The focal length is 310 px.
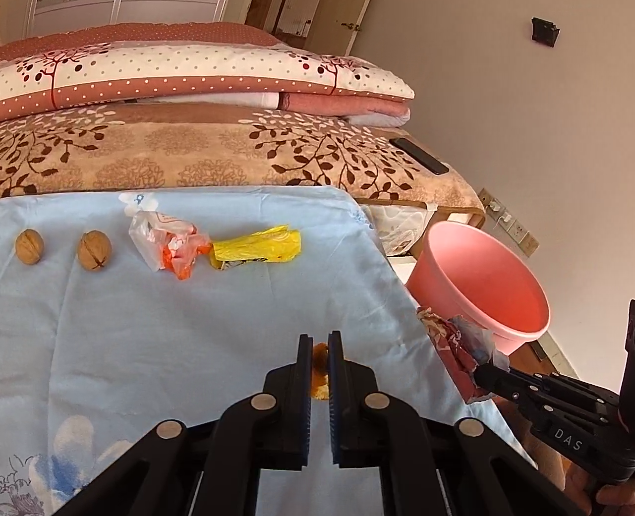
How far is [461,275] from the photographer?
1.595 feet

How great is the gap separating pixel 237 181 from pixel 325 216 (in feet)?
0.488

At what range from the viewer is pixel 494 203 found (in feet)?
4.337

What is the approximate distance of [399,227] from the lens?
64.6 centimetres

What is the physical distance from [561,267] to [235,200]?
137.4cm

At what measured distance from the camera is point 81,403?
5.73 inches

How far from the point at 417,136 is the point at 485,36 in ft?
2.657

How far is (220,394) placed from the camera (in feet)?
0.637

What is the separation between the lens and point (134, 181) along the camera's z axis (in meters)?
0.354

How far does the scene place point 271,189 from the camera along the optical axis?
389mm

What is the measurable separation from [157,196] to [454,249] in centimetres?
43.4

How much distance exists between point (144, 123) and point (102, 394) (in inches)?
17.85

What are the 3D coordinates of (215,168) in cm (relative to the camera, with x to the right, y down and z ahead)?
(-14.8, -13.1, 41.4)

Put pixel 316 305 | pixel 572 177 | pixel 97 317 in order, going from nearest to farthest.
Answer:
1. pixel 97 317
2. pixel 316 305
3. pixel 572 177

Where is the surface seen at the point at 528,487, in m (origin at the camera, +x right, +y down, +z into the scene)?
(0.046, 0.050, 0.040)

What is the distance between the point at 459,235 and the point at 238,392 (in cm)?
39.9

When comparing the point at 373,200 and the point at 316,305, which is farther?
the point at 373,200

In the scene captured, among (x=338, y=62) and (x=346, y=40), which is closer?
(x=338, y=62)

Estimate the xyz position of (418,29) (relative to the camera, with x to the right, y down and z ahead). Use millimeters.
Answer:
(691, -1578, 1582)

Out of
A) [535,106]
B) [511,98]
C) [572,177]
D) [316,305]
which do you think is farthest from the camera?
[511,98]

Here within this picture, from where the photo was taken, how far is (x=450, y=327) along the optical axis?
211 mm

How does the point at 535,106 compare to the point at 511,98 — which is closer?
the point at 535,106

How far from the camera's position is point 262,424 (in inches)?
2.77
